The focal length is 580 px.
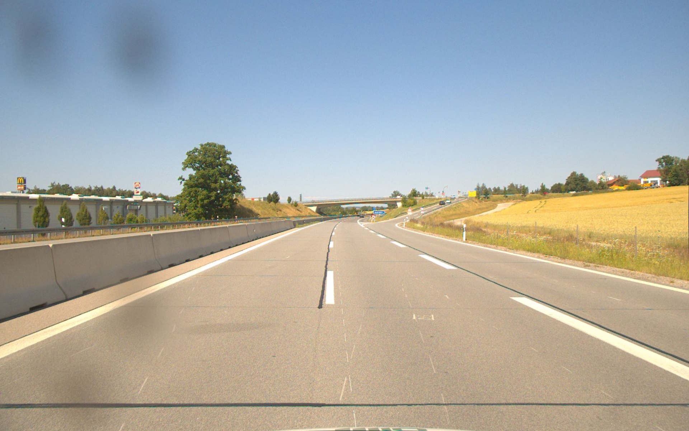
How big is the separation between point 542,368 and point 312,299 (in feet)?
17.3

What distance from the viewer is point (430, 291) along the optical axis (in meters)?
11.8

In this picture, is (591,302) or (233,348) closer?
(233,348)

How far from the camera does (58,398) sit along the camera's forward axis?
484cm

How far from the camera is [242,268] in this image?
16.3 meters

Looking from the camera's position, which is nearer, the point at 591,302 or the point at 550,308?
the point at 550,308

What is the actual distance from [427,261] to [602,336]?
473 inches

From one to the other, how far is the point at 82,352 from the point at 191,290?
5235 millimetres

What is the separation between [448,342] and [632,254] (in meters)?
16.7

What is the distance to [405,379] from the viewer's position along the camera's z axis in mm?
5427

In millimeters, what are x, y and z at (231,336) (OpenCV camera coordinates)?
(-1492, 1487, 7304)

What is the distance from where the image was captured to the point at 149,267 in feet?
51.4

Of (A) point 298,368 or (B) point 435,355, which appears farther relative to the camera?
(B) point 435,355

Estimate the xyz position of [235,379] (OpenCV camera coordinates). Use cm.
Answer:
(-109, 152, 554)

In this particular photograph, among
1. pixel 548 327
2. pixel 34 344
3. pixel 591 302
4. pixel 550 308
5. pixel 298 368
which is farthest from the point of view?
pixel 591 302

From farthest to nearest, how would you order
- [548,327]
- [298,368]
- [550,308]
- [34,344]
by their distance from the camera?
[550,308] → [548,327] → [34,344] → [298,368]

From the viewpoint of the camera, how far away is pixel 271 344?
6839 mm

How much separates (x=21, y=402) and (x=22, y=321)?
440 cm

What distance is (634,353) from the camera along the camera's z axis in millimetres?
6580

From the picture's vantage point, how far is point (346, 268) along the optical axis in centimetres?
1688

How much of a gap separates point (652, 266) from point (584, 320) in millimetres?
11765

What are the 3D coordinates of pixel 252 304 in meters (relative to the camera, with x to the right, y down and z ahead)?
(-1.66, 1.49, 9.85)

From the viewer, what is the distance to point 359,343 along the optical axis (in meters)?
6.94
